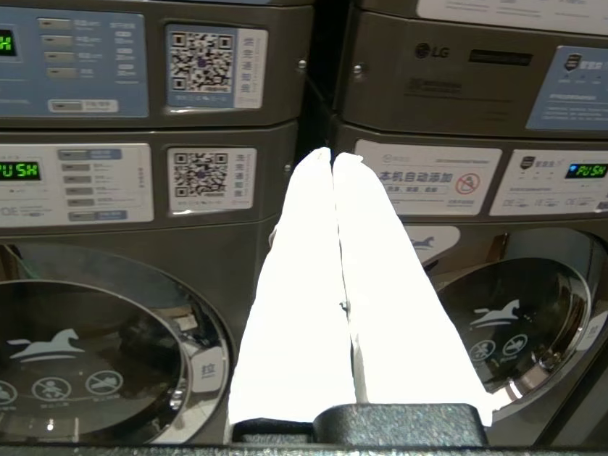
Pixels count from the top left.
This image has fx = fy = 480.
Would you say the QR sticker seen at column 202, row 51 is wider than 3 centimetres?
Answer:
yes
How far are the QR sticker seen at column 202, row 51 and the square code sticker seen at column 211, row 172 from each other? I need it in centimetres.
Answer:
14.5 centimetres
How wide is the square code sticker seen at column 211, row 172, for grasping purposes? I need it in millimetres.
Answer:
101 millimetres
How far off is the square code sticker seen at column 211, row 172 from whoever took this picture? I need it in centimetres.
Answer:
56.6 centimetres
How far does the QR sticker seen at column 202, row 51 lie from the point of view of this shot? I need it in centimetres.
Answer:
48.2 centimetres
